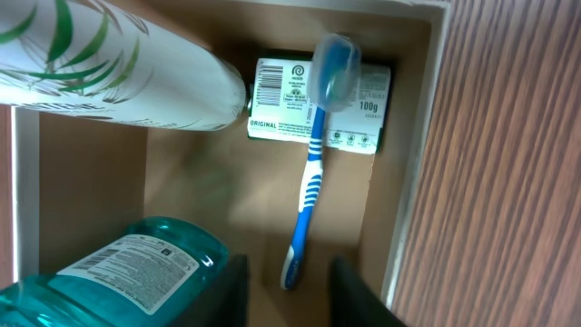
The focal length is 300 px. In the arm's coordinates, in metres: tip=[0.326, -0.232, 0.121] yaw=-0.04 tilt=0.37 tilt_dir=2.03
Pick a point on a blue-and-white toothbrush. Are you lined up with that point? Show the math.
Blue-and-white toothbrush: at (333, 73)
Where the gripper would land: (316, 198)
Error right in the picture: about 0.010 m
Error up in the picture: about 0.072 m
Picture right, in the arm's axes = (cos(yaw), sin(yaw)) = (cos(-0.04), sin(-0.04)) = (0.999, -0.040)
Picture up, in the arm's axes = (-sin(yaw), cos(yaw)) = (0.040, 0.999)
Move = error right * picture right + error up * picture up = 0.010 * (0.999, -0.040) + 0.072 * (0.040, 0.999) = (0.013, 0.072) m
Target = tip + move = (0.326, -0.232) + (0.013, 0.072) = (0.339, -0.160) m
Distance to move = sqrt(0.013^2 + 0.072^2) = 0.073 m
Lined up (within 0.02 m)? 0.073 >= 0.02, so no
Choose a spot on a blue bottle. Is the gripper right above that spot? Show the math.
Blue bottle: at (132, 285)
Where the gripper would land: (316, 198)
Error right in the picture: about -0.090 m
Error up in the picture: about -0.038 m
Picture right, in the arm's axes = (cos(yaw), sin(yaw)) = (cos(-0.04), sin(-0.04)) = (0.999, -0.040)
Picture up, in the arm's axes = (-sin(yaw), cos(yaw)) = (0.040, 0.999)
Move = error right * picture right + error up * picture up = -0.090 * (0.999, -0.040) + (-0.038) * (0.040, 0.999) = (-0.091, -0.034) m
Target = tip + move = (0.326, -0.232) + (-0.091, -0.034) = (0.235, -0.266) m
Distance to move = sqrt((-0.091)^2 + (-0.034)^2) = 0.097 m
Lined up (within 0.02 m)? 0.097 >= 0.02, so no
